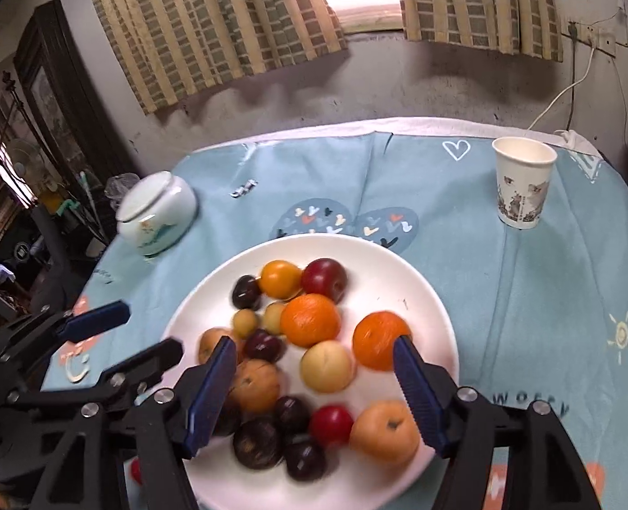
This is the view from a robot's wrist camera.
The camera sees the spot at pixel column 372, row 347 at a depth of 7 inches.
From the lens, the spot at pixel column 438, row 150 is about 13 inches away.
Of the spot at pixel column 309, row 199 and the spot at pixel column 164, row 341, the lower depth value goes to the spot at pixel column 164, row 341.
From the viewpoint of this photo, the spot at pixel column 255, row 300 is 10 inches away.
